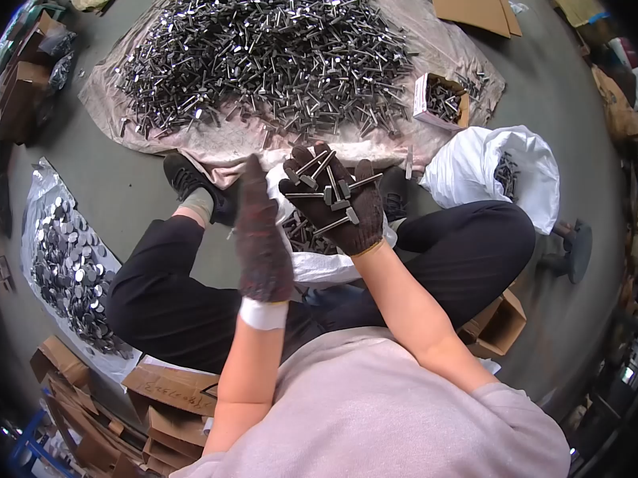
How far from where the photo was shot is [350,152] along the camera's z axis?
0.590 m

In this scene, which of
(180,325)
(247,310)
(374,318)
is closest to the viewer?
(247,310)

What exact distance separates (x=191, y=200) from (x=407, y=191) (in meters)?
0.545

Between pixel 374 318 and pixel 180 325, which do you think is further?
pixel 374 318

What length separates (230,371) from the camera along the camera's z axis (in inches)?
10.12

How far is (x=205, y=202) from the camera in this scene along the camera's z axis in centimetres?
49.7

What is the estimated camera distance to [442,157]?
0.590m

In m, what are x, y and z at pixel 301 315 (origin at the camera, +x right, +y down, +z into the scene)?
(-0.031, 0.139, 0.426)

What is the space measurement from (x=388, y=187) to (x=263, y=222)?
0.469 metres

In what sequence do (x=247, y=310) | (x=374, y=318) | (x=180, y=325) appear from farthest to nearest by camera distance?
1. (x=374, y=318)
2. (x=180, y=325)
3. (x=247, y=310)

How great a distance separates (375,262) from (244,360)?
8.17 inches

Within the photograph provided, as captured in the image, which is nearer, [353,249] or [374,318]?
[353,249]

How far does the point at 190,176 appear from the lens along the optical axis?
514mm

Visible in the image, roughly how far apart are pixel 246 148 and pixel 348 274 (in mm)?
418

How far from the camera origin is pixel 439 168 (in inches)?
23.63

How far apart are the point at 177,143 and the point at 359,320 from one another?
627 mm

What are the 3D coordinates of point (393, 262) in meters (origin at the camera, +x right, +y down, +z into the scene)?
(0.099, 0.031, 0.313)

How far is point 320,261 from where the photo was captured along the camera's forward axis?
0.449 m

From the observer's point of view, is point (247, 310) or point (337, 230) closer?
point (247, 310)

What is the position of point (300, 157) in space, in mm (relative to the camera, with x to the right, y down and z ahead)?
(-25, -110, 317)

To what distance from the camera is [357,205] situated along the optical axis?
1.053 ft

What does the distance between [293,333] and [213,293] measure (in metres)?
0.151

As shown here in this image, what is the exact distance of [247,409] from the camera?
25.5 cm
